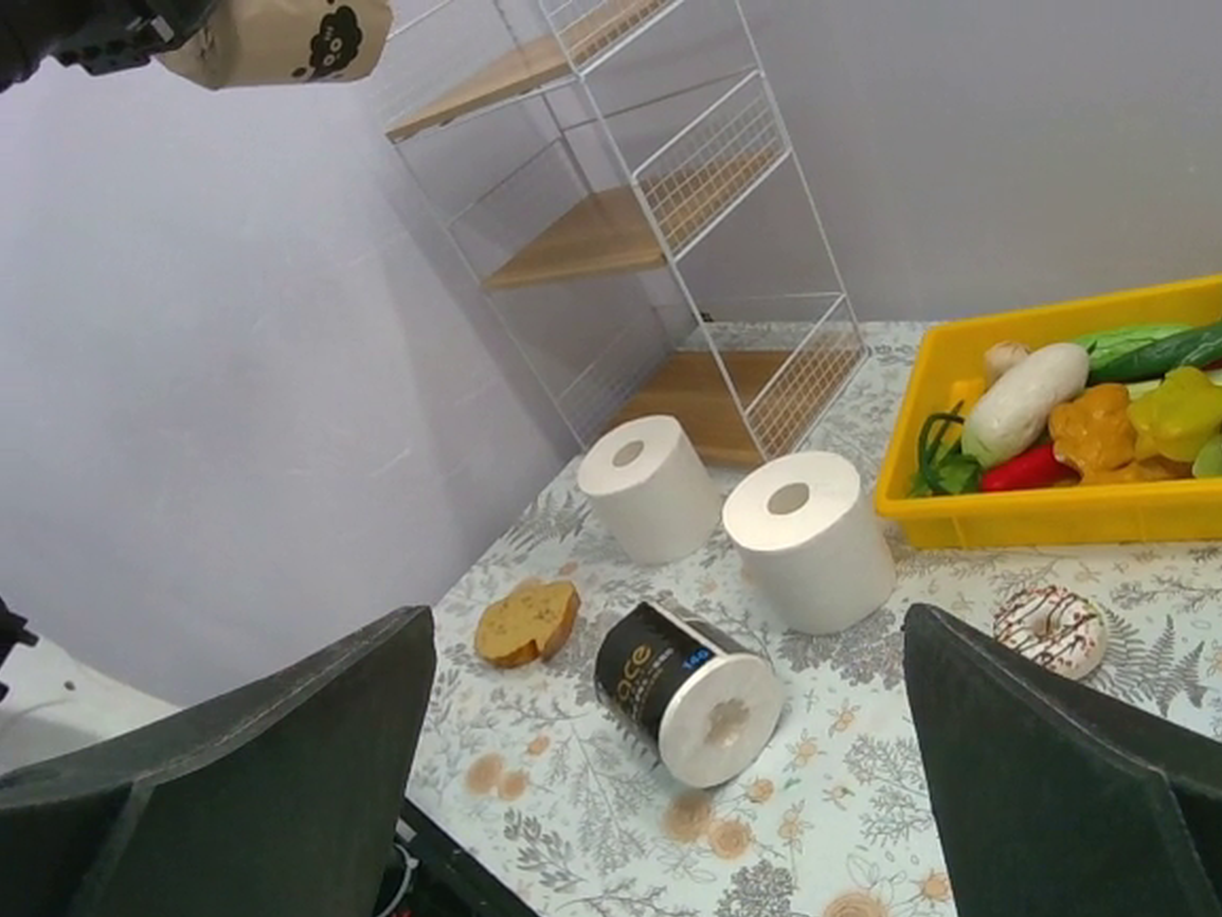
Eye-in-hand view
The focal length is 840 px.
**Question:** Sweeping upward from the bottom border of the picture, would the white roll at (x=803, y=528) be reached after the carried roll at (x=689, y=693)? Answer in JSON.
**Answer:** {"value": "yes"}

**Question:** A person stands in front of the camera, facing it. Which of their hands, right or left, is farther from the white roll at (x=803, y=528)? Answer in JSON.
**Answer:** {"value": "right"}

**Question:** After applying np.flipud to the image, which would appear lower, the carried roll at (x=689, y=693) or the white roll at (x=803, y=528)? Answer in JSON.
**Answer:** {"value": "the white roll"}

